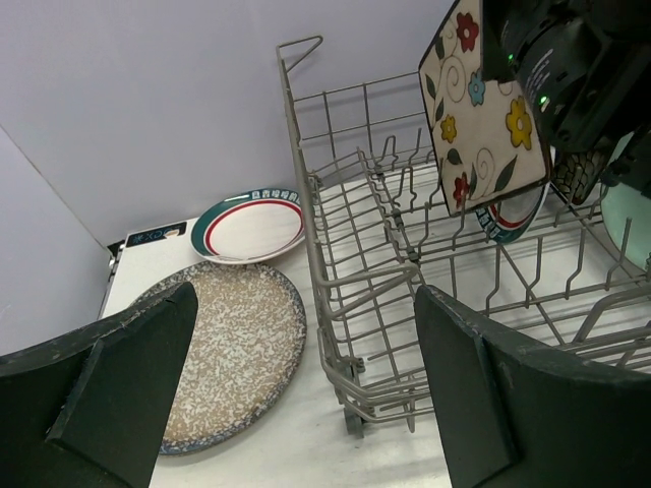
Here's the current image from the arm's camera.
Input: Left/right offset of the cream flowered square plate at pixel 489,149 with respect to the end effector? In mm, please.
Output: Right by 183 mm
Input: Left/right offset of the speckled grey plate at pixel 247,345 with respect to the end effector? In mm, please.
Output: Left by 83 mm
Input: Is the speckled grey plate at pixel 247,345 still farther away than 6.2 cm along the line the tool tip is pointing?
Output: Yes
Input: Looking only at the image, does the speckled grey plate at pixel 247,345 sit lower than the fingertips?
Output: Yes
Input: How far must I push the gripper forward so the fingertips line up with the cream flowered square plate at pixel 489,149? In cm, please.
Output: Roughly 26.1 cm
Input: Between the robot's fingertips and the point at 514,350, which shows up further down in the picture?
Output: The point at 514,350
